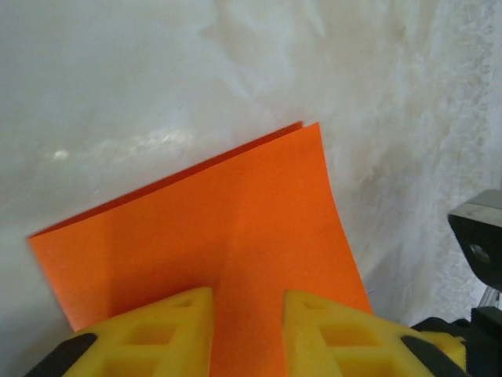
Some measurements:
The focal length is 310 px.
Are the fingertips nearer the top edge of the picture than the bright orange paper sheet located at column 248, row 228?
no
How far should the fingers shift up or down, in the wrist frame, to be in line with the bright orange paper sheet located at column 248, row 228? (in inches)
0.5 inches up
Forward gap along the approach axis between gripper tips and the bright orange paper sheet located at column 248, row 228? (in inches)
0.9 inches
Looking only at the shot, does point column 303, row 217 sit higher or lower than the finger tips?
higher
